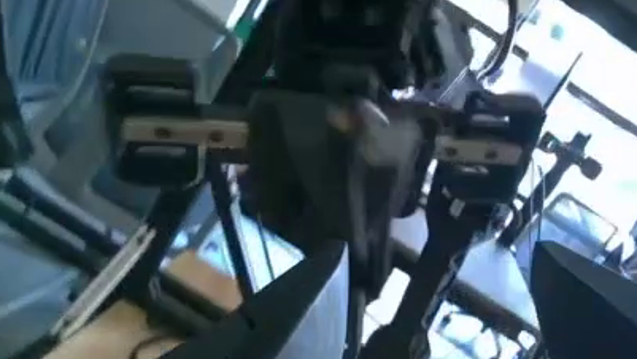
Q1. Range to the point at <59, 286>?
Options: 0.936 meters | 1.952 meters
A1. 1.952 meters

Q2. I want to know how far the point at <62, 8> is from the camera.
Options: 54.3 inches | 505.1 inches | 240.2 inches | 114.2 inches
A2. 114.2 inches

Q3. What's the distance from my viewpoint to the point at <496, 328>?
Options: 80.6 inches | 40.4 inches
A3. 40.4 inches

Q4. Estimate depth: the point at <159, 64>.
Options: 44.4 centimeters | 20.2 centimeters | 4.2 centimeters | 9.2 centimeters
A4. 20.2 centimeters

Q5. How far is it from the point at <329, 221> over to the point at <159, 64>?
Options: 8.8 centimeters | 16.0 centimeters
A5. 8.8 centimeters

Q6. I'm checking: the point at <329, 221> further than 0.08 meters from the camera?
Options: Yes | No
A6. Yes

